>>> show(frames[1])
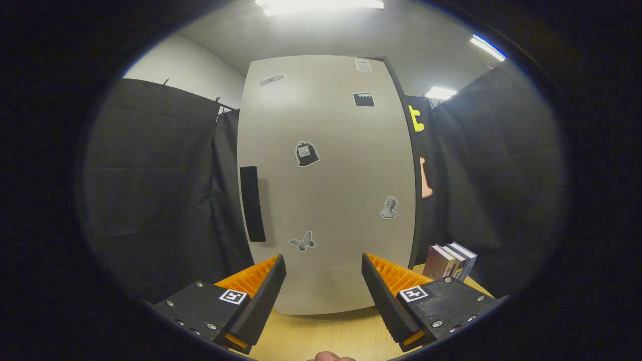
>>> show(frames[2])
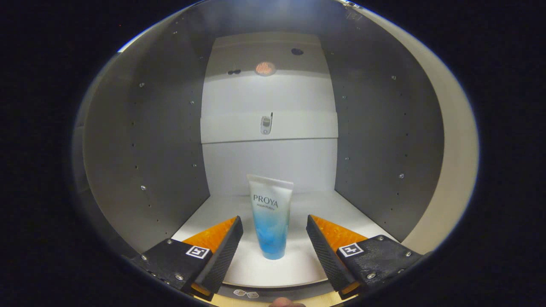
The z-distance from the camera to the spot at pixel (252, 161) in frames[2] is 33.1cm.
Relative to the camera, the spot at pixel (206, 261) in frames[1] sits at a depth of 69.4cm.
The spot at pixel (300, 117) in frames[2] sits 32.2cm from the camera.
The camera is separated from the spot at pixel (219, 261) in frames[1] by 78.9cm.
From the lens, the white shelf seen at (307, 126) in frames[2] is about 32.6cm away.
